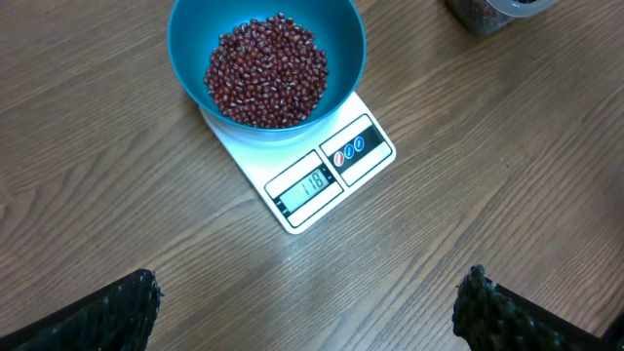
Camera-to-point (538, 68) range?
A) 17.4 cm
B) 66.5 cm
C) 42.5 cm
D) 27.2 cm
C
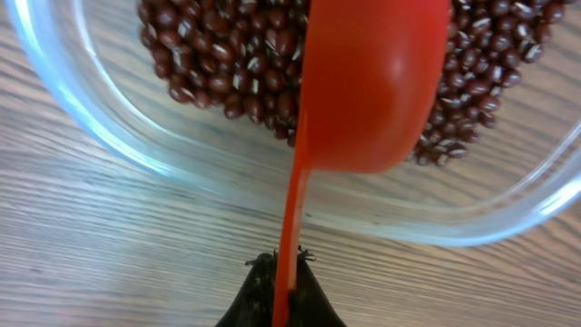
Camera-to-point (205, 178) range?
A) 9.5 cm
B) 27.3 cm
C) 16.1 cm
C
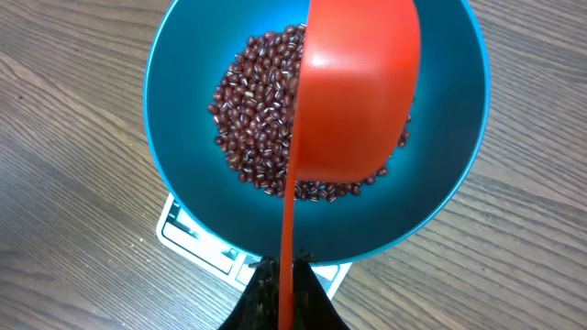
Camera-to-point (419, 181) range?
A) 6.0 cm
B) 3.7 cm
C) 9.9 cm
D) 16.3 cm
D
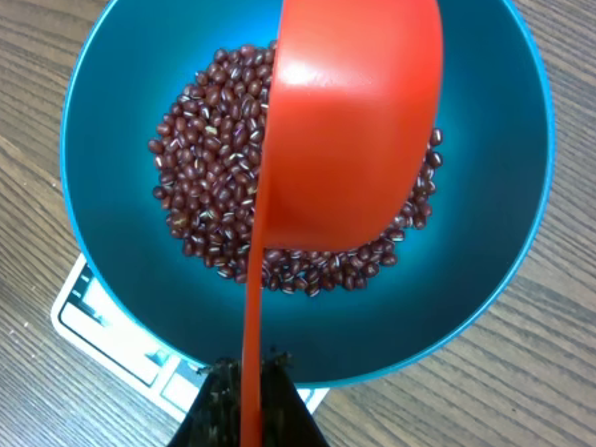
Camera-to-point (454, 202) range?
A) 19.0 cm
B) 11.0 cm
A
